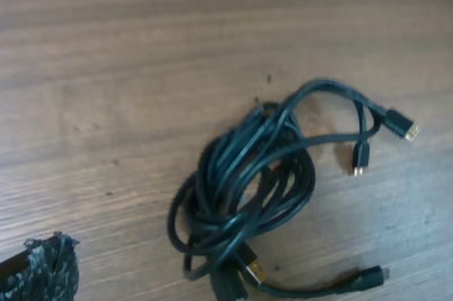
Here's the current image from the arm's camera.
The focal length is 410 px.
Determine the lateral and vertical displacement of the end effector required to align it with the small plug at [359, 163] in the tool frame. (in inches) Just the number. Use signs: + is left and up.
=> -2.7, -4.4
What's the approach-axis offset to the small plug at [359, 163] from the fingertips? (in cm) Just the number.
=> 21.7
